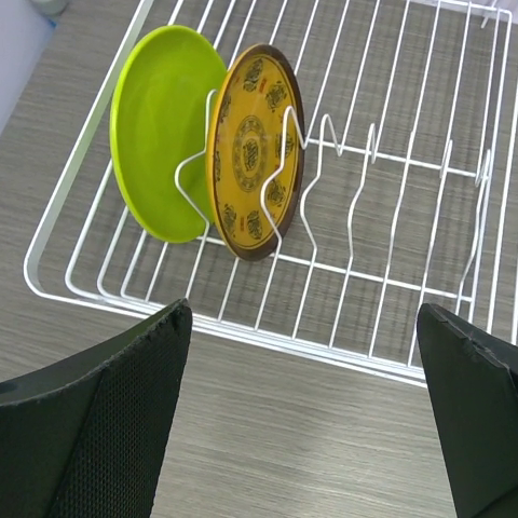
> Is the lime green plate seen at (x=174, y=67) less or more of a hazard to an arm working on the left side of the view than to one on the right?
more
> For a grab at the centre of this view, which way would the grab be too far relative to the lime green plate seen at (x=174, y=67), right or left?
right
